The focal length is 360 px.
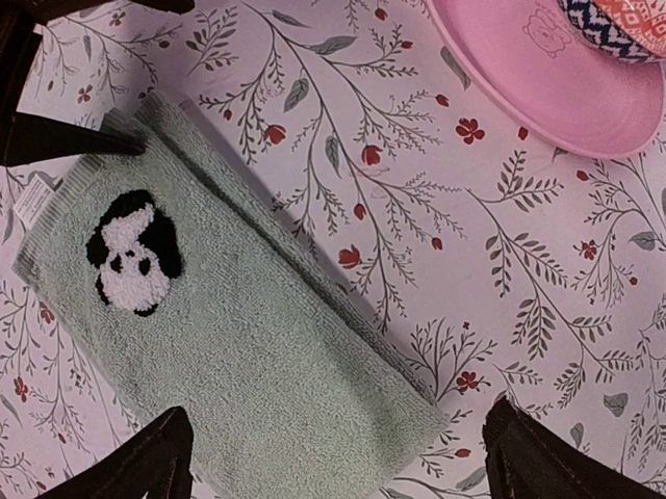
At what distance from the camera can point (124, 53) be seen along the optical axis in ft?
0.605

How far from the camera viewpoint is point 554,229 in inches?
7.26

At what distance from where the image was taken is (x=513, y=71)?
0.601ft

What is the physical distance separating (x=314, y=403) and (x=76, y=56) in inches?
11.03

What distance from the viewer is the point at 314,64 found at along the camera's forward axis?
0.609ft

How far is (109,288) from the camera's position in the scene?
0.162 metres

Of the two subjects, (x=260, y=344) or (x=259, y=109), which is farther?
(x=259, y=109)

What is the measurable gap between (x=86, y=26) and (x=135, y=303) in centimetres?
21.3

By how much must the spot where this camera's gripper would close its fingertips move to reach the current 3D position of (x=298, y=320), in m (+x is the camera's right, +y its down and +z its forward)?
(-0.018, -0.018, 0.070)

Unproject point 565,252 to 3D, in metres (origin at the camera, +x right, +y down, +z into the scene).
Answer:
(0.140, 0.003, 0.184)

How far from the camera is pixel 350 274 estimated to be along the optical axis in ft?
0.594

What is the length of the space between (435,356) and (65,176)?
238 millimetres

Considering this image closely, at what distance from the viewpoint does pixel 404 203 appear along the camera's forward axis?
18.3cm

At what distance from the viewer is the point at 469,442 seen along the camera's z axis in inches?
7.02

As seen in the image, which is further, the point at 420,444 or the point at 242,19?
the point at 242,19

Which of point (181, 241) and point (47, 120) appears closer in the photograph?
point (47, 120)

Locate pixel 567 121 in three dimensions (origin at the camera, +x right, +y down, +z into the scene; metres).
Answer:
(0.147, -0.080, 0.181)

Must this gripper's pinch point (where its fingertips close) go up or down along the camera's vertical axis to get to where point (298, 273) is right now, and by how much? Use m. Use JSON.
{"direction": "up", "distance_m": 0.040}

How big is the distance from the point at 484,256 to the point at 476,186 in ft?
0.127

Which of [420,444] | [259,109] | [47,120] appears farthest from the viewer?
[259,109]

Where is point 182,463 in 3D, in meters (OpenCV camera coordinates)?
(-0.044, 0.063, 0.084)

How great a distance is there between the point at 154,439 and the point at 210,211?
0.373 feet

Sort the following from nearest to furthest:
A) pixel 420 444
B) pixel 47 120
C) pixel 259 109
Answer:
pixel 47 120 → pixel 420 444 → pixel 259 109

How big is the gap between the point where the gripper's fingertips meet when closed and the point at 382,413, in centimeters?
7.8

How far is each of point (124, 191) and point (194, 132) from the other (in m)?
0.050

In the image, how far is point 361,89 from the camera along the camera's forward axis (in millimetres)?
185

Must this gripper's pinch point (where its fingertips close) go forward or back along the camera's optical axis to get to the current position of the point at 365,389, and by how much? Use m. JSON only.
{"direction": "forward", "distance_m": 0.070}
